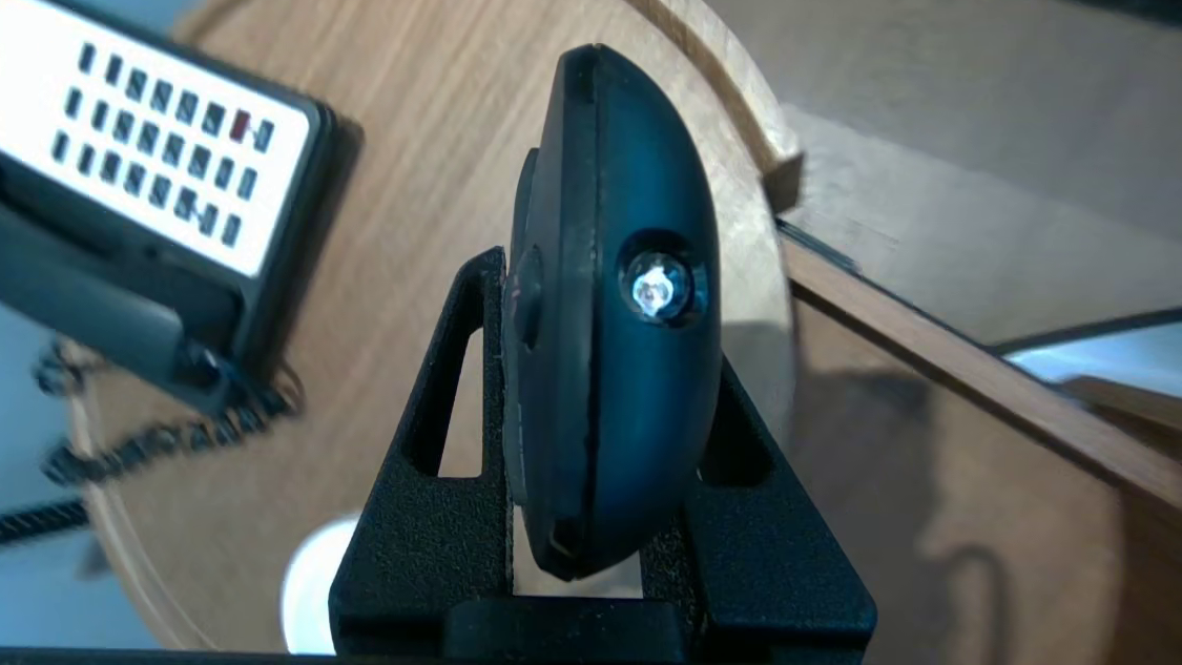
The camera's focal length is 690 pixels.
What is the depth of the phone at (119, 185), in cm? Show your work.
Actual span ≈ 13.8 cm
Endpoints: (44, 324), (192, 51)
Apparent span = √((192 - 44)² + (324 - 51)²) = 311 px
Distance from the camera = focal length × actual span / apparent span = 690 × 13.8 / 311 = 30.6 cm
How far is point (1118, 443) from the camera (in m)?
0.26
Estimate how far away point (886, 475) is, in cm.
32.7
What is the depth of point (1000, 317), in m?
0.73
